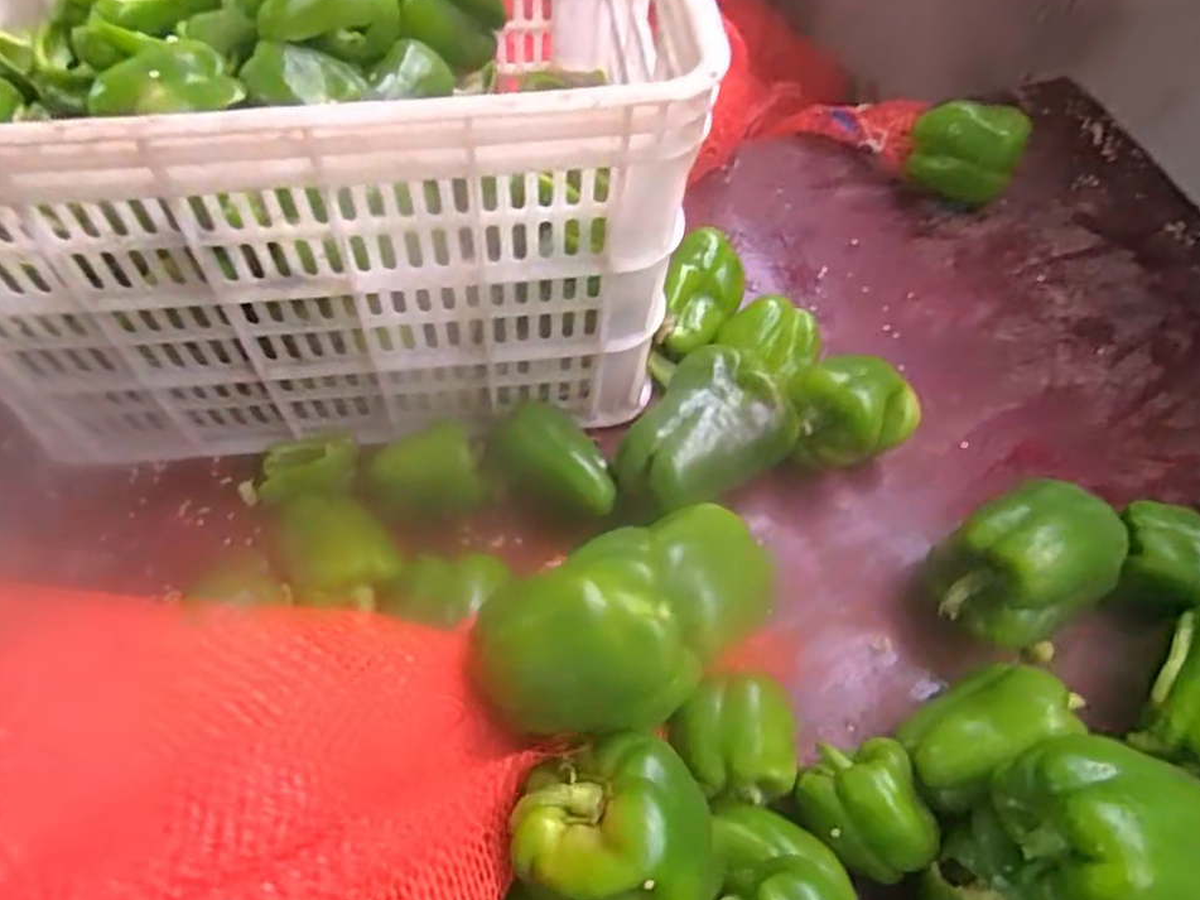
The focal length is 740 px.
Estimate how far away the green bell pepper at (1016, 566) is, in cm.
51.9
